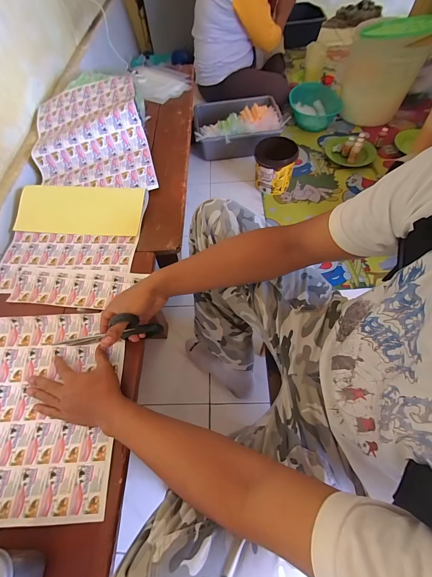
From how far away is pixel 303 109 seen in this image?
152.3 cm

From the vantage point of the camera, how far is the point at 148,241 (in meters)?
0.681

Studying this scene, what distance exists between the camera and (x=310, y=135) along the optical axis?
1.413 meters

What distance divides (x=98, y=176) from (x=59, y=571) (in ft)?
2.696

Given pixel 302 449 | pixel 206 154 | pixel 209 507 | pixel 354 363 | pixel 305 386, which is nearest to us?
pixel 209 507

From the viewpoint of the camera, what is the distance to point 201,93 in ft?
5.136

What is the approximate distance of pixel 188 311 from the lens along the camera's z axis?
88.9cm

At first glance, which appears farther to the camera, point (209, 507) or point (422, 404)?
point (209, 507)

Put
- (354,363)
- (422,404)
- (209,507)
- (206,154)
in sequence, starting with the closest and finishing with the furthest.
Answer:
(422,404) < (209,507) < (354,363) < (206,154)

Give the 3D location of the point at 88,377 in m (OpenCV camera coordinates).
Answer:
(-0.217, 0.151, 0.467)

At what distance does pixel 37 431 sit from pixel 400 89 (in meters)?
1.928

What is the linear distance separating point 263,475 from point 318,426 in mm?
160

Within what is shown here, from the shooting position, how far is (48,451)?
1.504 feet

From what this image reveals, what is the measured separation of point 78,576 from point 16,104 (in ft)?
3.834

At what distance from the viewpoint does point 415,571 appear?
190 millimetres

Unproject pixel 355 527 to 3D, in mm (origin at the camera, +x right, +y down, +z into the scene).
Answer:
(114, 194, 226)

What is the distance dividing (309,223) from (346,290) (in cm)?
58.8

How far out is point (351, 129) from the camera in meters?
1.424

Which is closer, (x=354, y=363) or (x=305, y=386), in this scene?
(x=354, y=363)

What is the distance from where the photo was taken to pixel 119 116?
77.7 cm

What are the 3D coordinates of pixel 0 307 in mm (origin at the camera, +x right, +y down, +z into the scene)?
(-489, 44, 626)

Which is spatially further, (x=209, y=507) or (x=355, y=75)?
(x=355, y=75)

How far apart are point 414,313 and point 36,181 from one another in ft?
3.203
